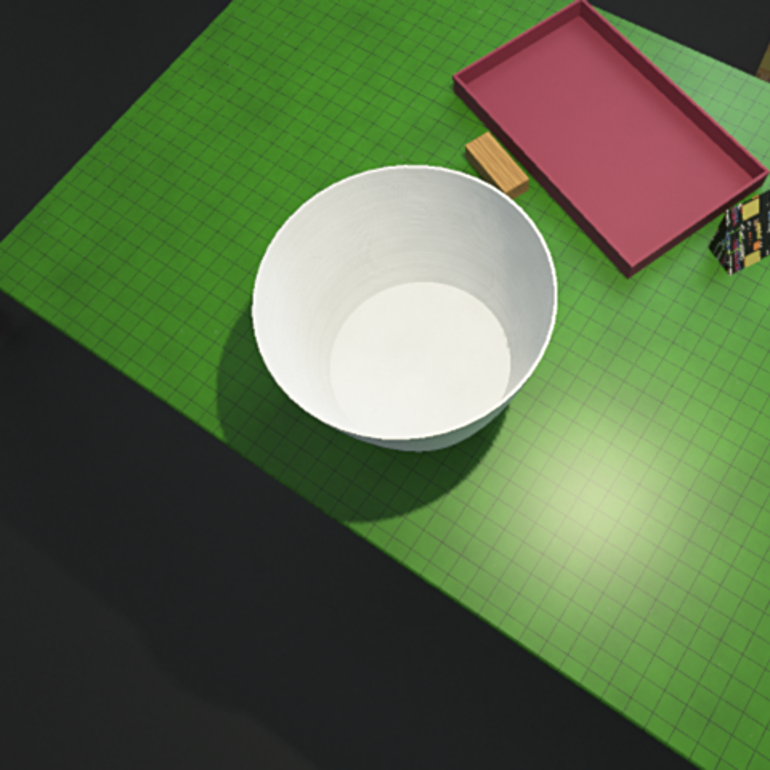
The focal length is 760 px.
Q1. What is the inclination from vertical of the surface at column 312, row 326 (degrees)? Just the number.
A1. 14

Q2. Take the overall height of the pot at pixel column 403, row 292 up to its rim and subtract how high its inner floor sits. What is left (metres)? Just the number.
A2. 0.15

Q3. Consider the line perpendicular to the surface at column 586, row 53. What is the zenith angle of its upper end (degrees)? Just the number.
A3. 0

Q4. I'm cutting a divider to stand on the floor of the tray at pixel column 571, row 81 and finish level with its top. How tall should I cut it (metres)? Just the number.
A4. 0.02

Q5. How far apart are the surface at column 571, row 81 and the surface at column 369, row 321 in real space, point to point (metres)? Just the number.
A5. 0.37

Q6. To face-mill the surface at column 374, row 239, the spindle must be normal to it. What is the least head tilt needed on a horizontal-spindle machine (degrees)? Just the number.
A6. 13

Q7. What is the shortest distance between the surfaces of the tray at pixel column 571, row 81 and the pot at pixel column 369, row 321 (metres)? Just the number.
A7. 0.12

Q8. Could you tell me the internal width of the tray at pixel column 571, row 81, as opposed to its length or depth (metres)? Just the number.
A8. 0.18

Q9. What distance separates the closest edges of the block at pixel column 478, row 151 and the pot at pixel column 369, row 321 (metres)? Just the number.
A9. 0.10

